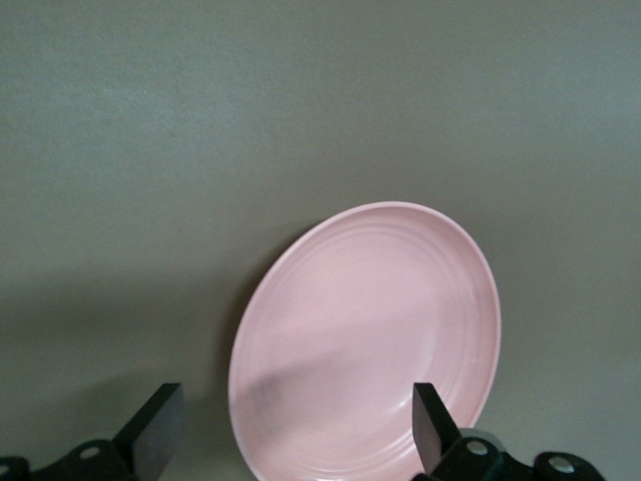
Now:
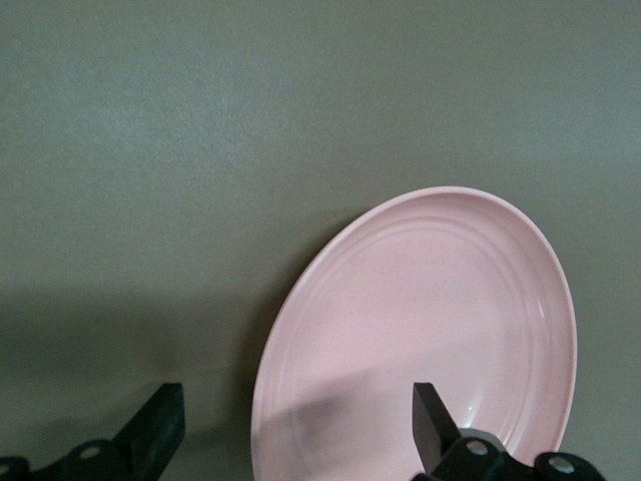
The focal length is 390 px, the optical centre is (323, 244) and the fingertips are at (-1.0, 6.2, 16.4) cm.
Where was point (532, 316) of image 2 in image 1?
[464, 297]
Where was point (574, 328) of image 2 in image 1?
[497, 306]
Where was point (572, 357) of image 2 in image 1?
[496, 330]
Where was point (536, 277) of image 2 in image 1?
[465, 266]
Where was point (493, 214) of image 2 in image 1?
[428, 220]
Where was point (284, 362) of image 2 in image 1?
[254, 345]
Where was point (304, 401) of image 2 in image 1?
[273, 374]
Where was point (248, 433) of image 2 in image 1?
[231, 400]
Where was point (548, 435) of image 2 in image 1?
[478, 390]
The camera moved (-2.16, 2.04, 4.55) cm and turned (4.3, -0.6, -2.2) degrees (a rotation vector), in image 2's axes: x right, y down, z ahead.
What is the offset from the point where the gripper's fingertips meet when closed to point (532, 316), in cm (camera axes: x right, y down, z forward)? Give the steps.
Match in image 1: (464, 297)
Lens distortion: small
With the camera's turn undone = (464, 297) rotated by (-4.3, 0.6, 2.2) degrees = (468, 333)
Disparity in x = 468 - 532 = -64 px
Pixels from centre = 468 - 323 = 145 px
Depth = (focal length * move right - pixels from centre * move ahead) / disparity = (390 * (-2.16) - 145 * 4.55) / (-64) = (-842.4 - 659.75) / (-64) = -1502.15 / (-64) = 23.5 cm
Right of the camera ≈ 12.8 cm
Down from the camera ≈ 4.3 cm
Offset = (right, down, depth) - fingertips = (12.8, 4.3, 23.5) - (-1.0, 6.2, 16.4) = (13.8, -1.9, 7.1) cm
Is that point where the fingertips would close? no
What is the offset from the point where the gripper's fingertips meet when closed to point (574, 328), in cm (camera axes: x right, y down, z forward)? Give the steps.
Match in image 1: (497, 306)
Lens distortion: small
With the camera's turn undone = (497, 306) rotated by (-4.3, 0.6, 2.2) degrees = (502, 344)
Disparity in x = 502 - 574 = -72 px
Pixels from centre = 502 - 323 = 179 px
Depth = (focal length * move right - pixels from centre * move ahead) / disparity = (390 * (-2.16) - 179 * 4.55) / (-72) = (-842.4 - 814.45) / (-72) = -1656.85 / (-72) = 23.0 cm
Right of the camera ≈ 15.0 cm
Down from the camera ≈ 5.0 cm
Offset = (right, down, depth) - fingertips = (15.0, 5.0, 23.0) - (-1.0, 6.2, 16.4) = (16.0, -1.2, 6.6) cm
Is that point where the fingertips would close? no
